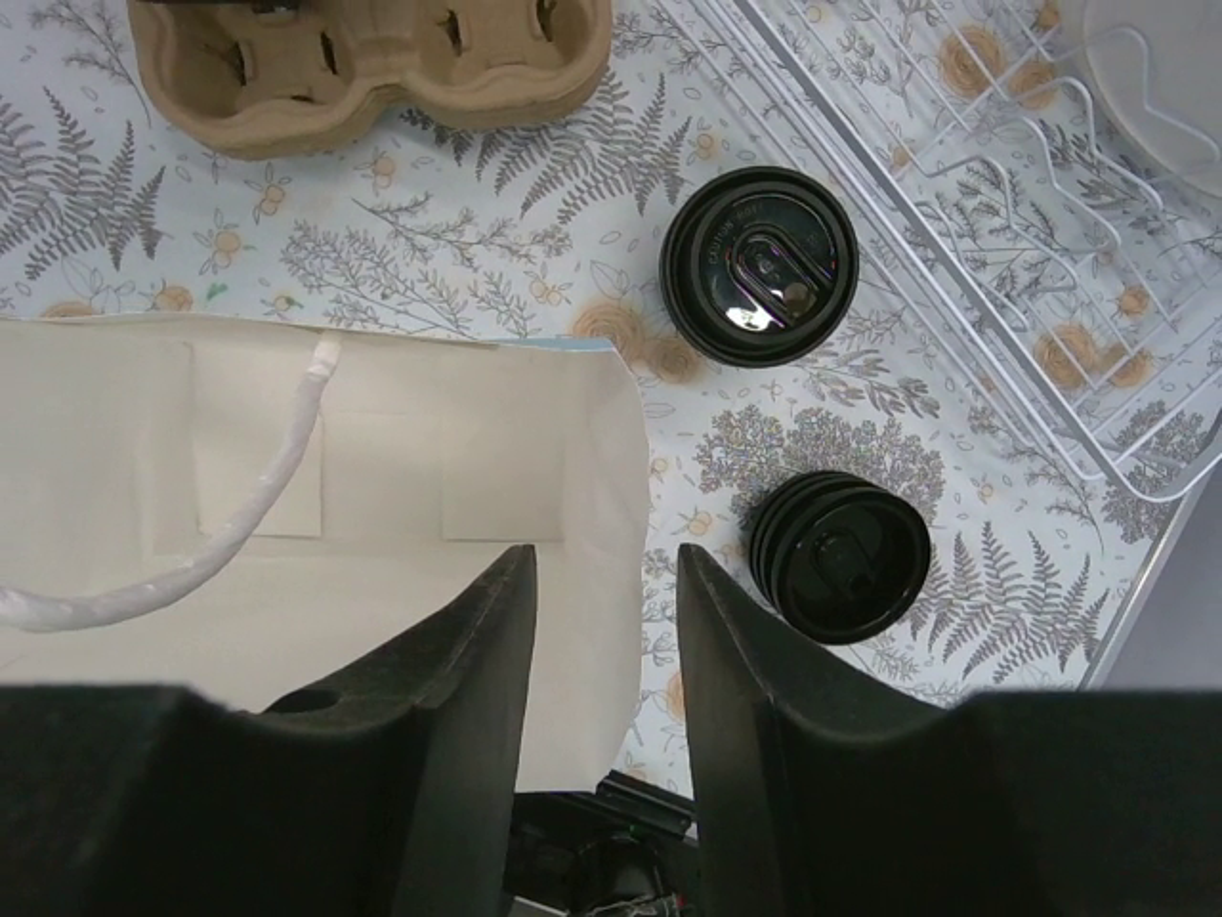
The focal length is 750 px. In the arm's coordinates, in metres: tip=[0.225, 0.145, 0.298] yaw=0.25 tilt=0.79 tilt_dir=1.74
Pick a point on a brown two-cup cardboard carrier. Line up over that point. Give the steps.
Brown two-cup cardboard carrier: pixel (281, 81)
Where the gripper would land: (571, 456)
Gap right in the picture ≈ -0.147 m
Gap up in the picture ≈ 0.193 m
Picture right, in the arm's axes = (cos(yaw), sin(yaw)) = (cos(0.25), sin(0.25)) = (0.969, 0.247)
Picture up, in the arm's axes = (-sin(yaw), cos(yaw)) = (-0.247, 0.969)
Move = gap right × picture right + gap up × picture up = -0.147 × (0.969, 0.247) + 0.193 × (-0.247, 0.969) = (-0.190, 0.151) m
New position = tip + move = (0.225, 0.145) + (-0.190, 0.151) = (0.035, 0.296) m
Distance to move = √((-0.190)² + 0.151²) = 0.243 m
Lined up already (within 0.02 m)? 0.243 ≥ 0.02, so no
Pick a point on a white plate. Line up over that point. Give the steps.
White plate: pixel (1173, 125)
Where the gripper would land: (571, 456)
Gap right in the picture ≈ 0.296 m
Gap up in the picture ≈ 0.168 m
Picture right, in the arm's axes = (cos(yaw), sin(yaw)) = (cos(0.25), sin(0.25)) = (0.969, 0.247)
Picture up, in the arm's axes = (-sin(yaw), cos(yaw)) = (-0.247, 0.969)
Move = gap right × picture right + gap up × picture up = 0.296 × (0.969, 0.247) + 0.168 × (-0.247, 0.969) = (0.245, 0.236) m
New position = tip + move = (0.225, 0.145) + (0.245, 0.236) = (0.470, 0.381) m
Distance to move = √(0.245² + 0.236²) = 0.340 m
Lined up already (within 0.02 m)? 0.340 ≥ 0.02, so no
